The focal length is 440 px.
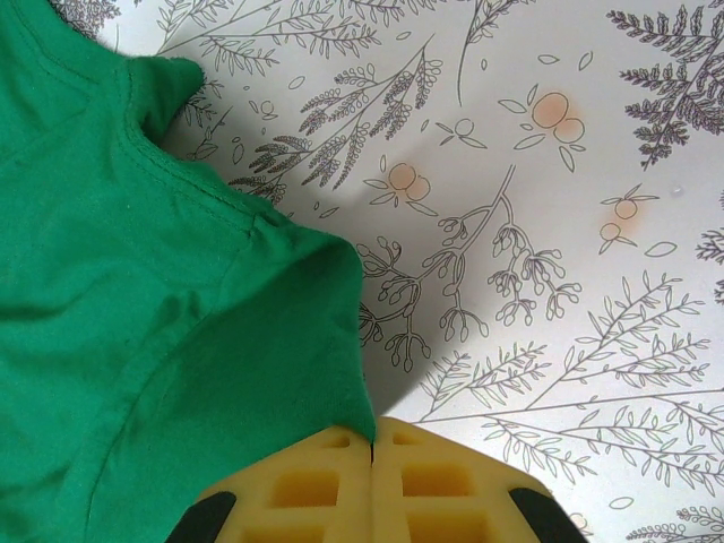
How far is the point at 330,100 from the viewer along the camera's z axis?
180mm

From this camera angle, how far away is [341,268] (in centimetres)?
16.4

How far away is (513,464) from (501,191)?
102mm

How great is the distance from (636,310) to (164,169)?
17.4 centimetres

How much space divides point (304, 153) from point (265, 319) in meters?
0.071

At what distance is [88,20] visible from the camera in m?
0.215

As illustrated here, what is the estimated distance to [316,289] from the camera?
0.526 feet

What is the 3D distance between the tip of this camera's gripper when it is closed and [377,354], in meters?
0.085

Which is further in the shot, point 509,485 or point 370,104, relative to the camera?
point 370,104

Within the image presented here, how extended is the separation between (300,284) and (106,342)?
11.7 centimetres

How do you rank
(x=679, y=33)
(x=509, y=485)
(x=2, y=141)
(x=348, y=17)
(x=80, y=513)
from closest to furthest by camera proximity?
(x=509, y=485) < (x=679, y=33) < (x=348, y=17) < (x=80, y=513) < (x=2, y=141)

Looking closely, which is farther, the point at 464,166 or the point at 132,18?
the point at 132,18

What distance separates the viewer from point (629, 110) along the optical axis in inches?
5.85

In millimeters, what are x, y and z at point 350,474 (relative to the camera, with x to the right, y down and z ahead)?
(-2, 32, 69)

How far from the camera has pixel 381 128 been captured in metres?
0.174

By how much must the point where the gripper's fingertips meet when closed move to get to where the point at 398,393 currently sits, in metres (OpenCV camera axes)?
(0.012, 0.013, 0.083)

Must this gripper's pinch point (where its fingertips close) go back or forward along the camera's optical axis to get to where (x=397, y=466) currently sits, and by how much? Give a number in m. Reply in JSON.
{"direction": "back", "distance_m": 0.023}

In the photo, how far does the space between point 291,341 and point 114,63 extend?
170 millimetres

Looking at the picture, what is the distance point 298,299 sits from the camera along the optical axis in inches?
6.32

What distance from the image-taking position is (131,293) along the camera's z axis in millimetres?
208

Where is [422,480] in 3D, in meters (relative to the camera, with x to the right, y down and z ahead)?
(0.009, 0.034, 0.072)

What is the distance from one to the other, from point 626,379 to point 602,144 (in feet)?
0.269

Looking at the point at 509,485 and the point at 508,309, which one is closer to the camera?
the point at 509,485

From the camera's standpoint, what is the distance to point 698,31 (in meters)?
0.142

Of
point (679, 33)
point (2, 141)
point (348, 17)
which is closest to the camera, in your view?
point (679, 33)

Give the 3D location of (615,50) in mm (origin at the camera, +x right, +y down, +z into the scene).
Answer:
(86, -75, 149)

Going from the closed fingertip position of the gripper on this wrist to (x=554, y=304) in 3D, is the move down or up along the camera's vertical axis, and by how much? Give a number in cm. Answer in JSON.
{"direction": "up", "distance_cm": 2.3}
